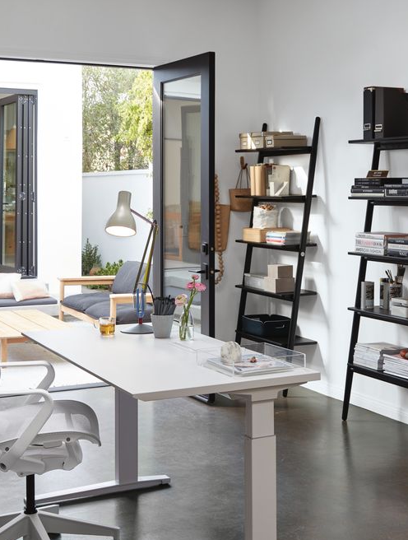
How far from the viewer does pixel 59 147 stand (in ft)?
34.5

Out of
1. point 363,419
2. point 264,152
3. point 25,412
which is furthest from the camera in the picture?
point 264,152

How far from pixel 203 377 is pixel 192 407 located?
9.43 ft

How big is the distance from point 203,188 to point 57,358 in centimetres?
268

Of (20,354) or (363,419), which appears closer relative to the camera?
(363,419)

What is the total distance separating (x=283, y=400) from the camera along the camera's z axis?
6008 mm

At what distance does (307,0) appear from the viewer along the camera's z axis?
622 cm

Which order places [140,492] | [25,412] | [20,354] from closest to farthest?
[25,412] → [140,492] → [20,354]

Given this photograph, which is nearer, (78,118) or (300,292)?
(300,292)

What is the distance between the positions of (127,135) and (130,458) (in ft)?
35.6

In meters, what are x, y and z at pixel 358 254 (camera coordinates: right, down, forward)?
(0.98, -0.10, 5.25)

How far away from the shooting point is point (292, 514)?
380cm

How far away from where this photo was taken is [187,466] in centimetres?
450

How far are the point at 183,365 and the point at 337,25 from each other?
3561 millimetres

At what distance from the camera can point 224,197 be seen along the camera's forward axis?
22.1 ft

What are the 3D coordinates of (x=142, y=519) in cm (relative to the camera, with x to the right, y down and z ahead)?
(-28, 114, 373)

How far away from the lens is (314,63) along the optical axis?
6.15 metres

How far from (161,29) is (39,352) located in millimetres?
3322

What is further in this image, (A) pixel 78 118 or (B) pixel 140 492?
(A) pixel 78 118

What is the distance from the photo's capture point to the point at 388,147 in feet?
17.5

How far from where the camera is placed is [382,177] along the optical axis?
17.1 ft

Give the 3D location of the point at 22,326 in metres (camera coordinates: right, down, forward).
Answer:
(-1.61, 0.50, 7.32)

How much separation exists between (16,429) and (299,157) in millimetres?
3784
